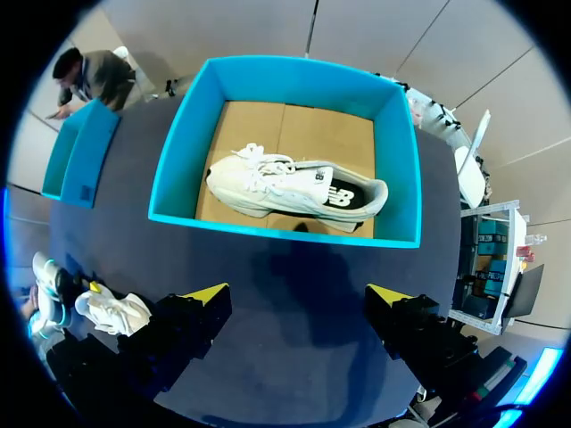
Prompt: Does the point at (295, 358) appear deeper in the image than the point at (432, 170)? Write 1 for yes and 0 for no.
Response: 0

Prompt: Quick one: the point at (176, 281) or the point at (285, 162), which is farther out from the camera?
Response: The point at (176, 281).

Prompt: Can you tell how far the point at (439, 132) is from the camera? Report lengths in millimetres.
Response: 1371mm.

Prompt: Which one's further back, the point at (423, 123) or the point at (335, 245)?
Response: The point at (423, 123).

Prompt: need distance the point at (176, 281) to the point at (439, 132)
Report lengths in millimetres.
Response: 2251mm.

